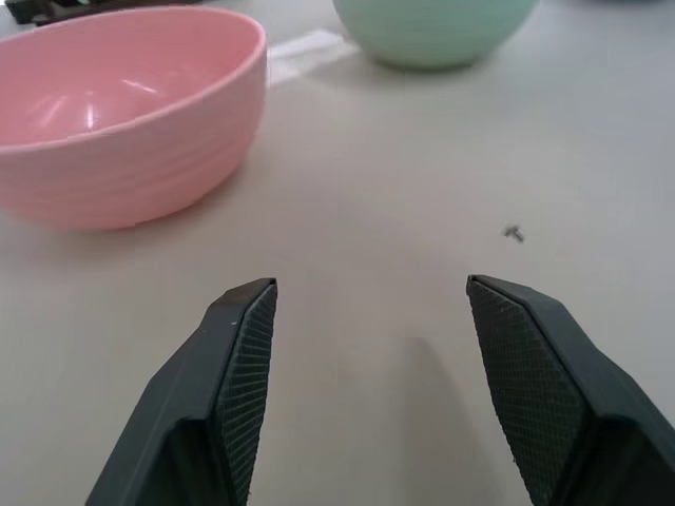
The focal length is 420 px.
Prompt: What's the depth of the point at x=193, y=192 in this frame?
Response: 179 mm

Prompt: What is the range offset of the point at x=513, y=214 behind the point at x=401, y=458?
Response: 71 mm

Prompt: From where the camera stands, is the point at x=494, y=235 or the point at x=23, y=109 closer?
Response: the point at x=494, y=235

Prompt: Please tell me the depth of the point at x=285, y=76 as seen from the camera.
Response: 309 mm

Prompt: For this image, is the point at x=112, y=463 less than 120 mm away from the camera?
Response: yes

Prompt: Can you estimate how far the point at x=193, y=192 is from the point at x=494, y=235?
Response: 126 mm

